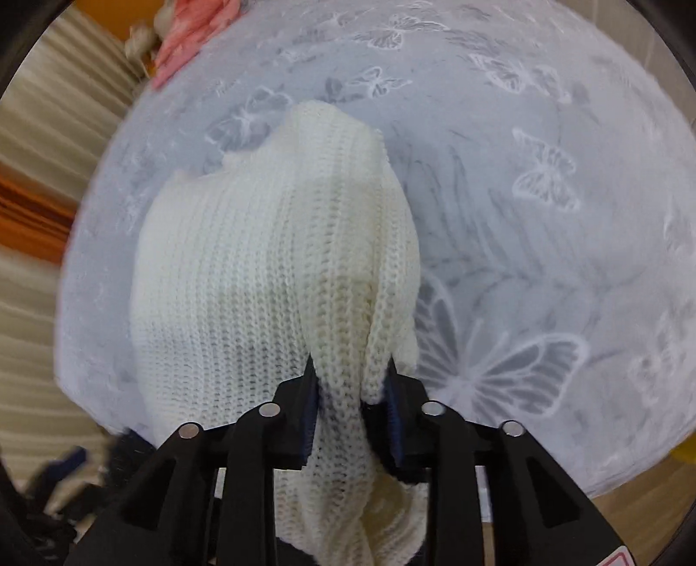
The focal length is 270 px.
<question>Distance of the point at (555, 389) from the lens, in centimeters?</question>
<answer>12.2cm</answer>
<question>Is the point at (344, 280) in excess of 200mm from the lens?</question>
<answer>no</answer>
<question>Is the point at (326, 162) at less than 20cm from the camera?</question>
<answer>yes</answer>
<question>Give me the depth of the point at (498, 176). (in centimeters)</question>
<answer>16.3cm</answer>
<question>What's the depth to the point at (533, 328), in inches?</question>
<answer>5.4in</answer>
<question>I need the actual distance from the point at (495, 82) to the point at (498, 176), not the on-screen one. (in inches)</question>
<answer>5.3in</answer>
